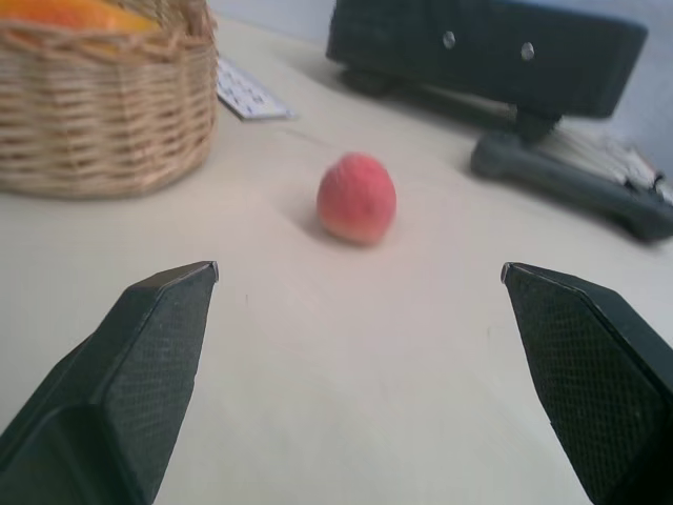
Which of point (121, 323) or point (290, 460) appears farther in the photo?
point (290, 460)

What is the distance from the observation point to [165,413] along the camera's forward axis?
0.070m

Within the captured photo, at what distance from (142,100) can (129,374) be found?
229 millimetres

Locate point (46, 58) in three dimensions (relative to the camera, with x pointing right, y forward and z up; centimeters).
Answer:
(-14.7, 21.2, 9.9)

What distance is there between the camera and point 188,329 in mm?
83

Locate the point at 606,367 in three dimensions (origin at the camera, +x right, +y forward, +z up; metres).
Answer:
(0.043, 0.065, -0.018)

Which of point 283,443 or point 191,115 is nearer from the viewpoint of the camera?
point 283,443

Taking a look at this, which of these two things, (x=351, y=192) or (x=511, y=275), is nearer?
(x=511, y=275)

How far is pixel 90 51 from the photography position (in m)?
0.217

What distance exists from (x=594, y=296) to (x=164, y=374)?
0.249 ft

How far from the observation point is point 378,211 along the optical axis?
291 millimetres

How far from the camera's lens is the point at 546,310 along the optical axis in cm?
8.3

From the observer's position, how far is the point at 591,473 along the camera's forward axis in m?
0.067

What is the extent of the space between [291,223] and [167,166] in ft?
0.310

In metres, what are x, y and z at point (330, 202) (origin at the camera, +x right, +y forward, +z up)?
(-0.001, 0.297, 0.035)

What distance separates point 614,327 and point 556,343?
14 millimetres

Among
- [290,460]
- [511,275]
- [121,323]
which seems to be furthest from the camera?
[290,460]

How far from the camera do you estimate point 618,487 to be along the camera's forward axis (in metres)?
0.061

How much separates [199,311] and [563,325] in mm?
73

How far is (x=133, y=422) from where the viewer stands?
2.37 inches

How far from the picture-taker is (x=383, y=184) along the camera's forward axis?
289 mm

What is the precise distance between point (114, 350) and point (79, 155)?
23.2 cm

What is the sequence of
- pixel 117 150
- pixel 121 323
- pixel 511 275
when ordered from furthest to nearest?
pixel 117 150
pixel 511 275
pixel 121 323
